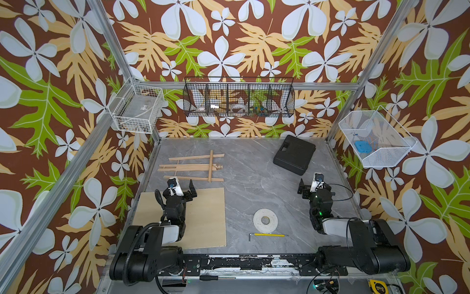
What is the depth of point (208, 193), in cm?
98.0
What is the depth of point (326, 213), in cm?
71.0
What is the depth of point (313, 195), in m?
0.79
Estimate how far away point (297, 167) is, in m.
1.01
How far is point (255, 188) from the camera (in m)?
0.99
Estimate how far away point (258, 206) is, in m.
0.93
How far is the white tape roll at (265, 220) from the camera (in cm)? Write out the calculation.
Physical size ≈ 12.3 cm
Opposite edges: (256, 229), (274, 212)
Size in the image = √((274 − 256)² + (229 − 212)²) = 25 px
Focal length ≈ 180 px
Depth = focal length × physical size ÷ size in the image = 180 × 12.3 ÷ 25 = 88.6 cm
